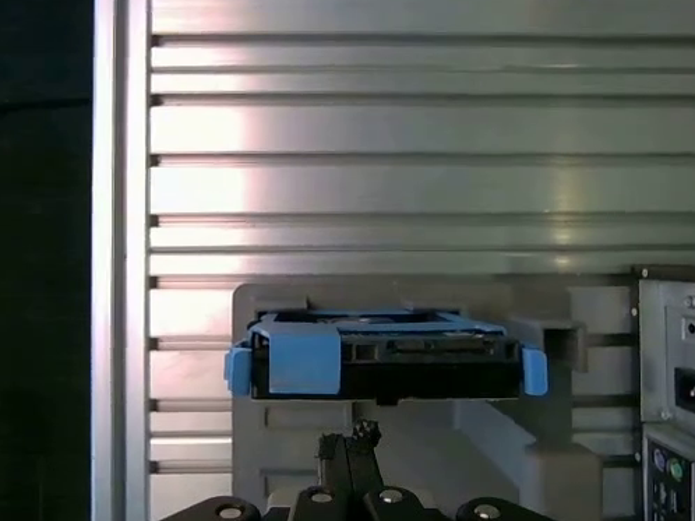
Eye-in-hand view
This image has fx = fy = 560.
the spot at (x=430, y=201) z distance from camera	36.6 centimetres
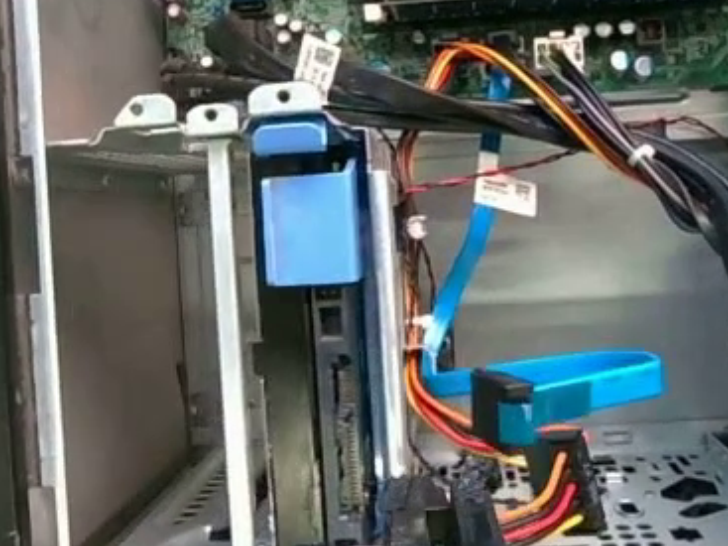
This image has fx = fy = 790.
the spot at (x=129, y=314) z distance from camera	28.7 centimetres
